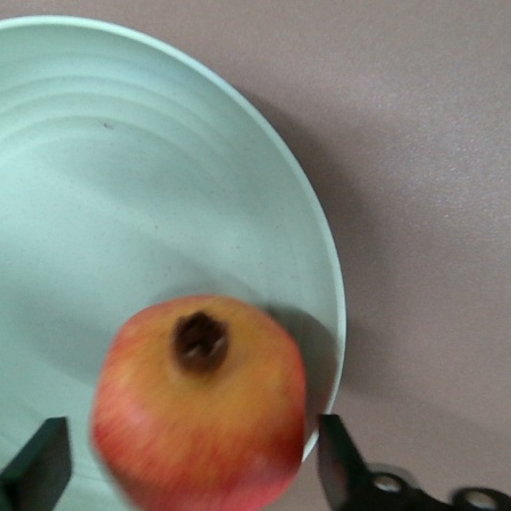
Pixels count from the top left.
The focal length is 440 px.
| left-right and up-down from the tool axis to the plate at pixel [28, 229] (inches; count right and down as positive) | -3.0, -3.0 |
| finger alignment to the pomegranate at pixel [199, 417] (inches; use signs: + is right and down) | 0.1, -0.8 |
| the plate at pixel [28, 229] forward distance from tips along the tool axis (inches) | 1.8 |
